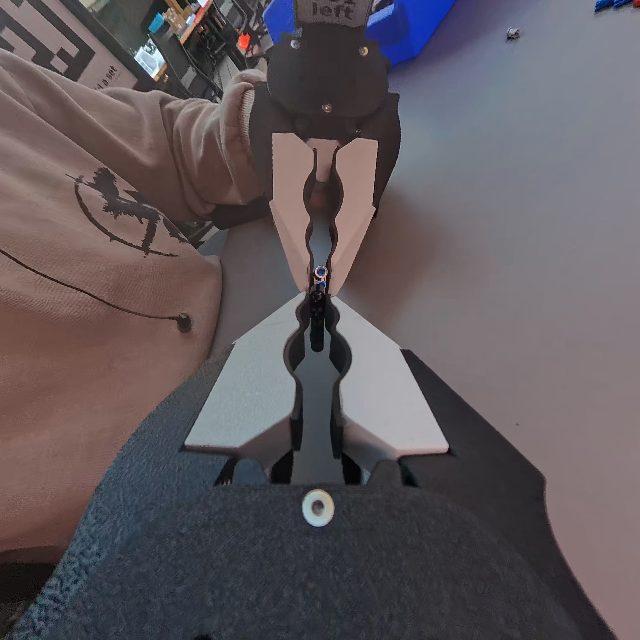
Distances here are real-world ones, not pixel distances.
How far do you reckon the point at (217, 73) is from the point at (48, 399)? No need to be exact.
537 centimetres.
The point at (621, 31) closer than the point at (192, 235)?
Yes.
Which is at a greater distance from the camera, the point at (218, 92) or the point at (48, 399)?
The point at (218, 92).
